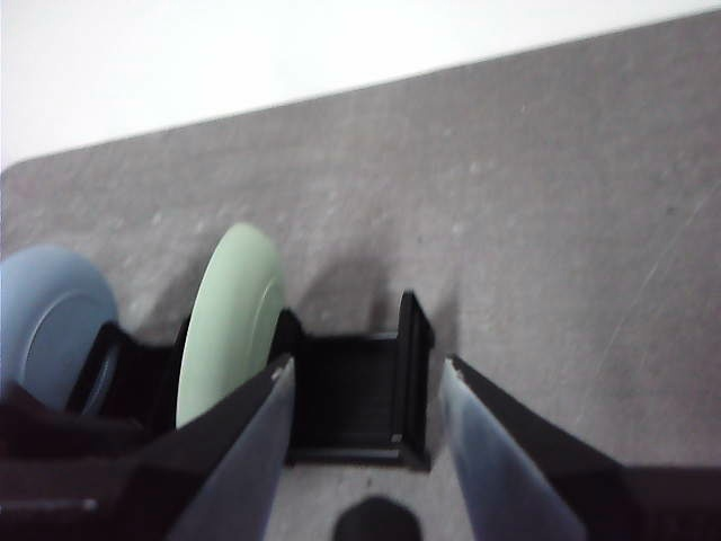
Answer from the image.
Q: How far are the gripper fingertips from the green plate located at (239, 304)? Answer in a sentence.
A: The gap from the gripper tips to the green plate located at (239, 304) is around 0.197 m.
